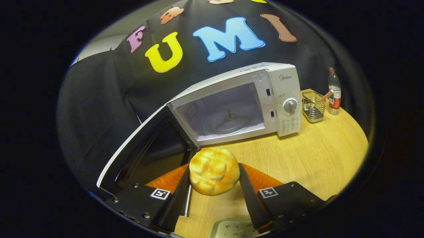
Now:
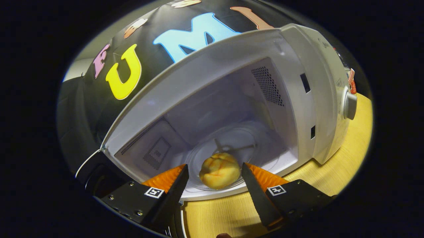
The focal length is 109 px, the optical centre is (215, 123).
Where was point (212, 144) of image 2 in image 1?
[225, 112]
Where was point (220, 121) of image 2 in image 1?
[233, 100]
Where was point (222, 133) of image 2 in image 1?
[232, 107]
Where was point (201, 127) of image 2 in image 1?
[220, 101]
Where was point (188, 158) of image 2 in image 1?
[208, 118]
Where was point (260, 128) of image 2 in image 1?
[254, 109]
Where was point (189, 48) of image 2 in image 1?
[222, 46]
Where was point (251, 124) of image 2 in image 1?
[250, 105]
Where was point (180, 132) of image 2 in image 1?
[206, 102]
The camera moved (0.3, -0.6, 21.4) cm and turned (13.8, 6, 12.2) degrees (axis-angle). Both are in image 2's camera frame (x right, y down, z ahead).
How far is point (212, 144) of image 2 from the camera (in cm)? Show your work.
Match in image 1: (225, 112)
Lens distortion: too large to triangulate
Depth by eye: about 29.6 cm
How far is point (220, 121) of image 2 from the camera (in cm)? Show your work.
Match in image 1: (233, 100)
Lens distortion: small
With the camera's turn undone = (233, 100) rotated by (-13.8, -6, -12.2) degrees = (219, 125)
Disparity in y = 125 - 121 = 4 px, too small to triangulate
Depth by eye: about 34.7 cm
